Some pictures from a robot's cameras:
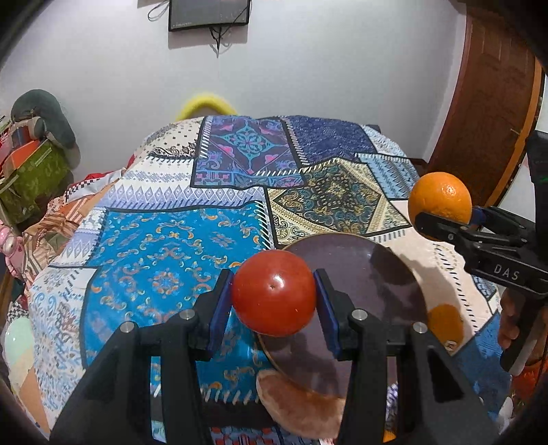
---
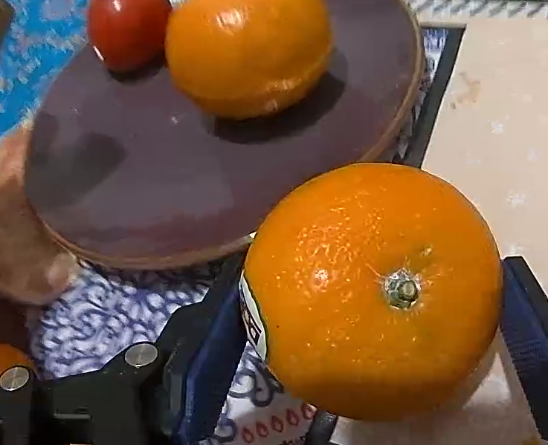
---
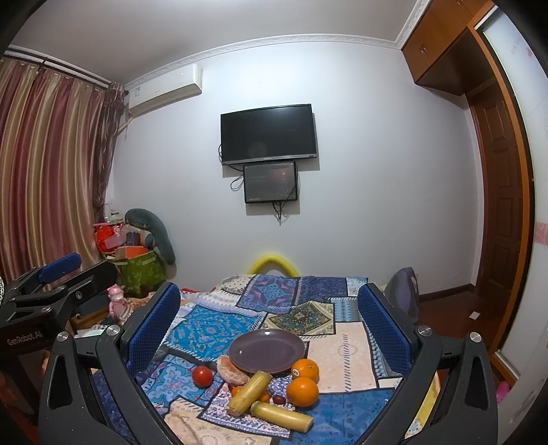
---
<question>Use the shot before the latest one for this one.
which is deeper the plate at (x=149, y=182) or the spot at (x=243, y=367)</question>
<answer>The plate at (x=149, y=182)</answer>
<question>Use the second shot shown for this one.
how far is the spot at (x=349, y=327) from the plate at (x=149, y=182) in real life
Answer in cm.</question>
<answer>About 13.1 cm</answer>
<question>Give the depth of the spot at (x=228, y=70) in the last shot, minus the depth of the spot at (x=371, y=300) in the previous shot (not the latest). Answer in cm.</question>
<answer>144.7 cm</answer>
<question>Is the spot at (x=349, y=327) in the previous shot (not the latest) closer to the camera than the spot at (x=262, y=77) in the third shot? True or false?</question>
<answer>True</answer>
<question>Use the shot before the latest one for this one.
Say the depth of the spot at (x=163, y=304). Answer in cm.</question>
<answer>About 16.3 cm</answer>
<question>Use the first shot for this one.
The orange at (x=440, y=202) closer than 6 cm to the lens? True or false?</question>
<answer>False</answer>
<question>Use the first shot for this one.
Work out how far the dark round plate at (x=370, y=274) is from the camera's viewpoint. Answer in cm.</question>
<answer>About 23.1 cm</answer>
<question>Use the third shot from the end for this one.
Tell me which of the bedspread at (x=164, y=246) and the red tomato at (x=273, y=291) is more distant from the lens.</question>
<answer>The bedspread</answer>
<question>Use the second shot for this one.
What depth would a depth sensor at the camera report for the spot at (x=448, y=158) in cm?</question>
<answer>About 15.9 cm</answer>
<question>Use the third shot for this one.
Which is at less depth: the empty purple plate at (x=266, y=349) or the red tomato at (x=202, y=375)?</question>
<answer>The red tomato</answer>
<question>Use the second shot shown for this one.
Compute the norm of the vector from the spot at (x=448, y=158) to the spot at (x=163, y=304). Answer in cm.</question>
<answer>About 11.7 cm</answer>
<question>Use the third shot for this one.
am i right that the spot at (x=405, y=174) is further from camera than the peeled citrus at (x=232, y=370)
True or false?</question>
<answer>True</answer>
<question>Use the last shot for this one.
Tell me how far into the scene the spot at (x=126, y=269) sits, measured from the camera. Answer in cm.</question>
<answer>About 137.6 cm</answer>
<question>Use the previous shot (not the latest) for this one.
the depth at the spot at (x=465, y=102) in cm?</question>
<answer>About 16.9 cm</answer>
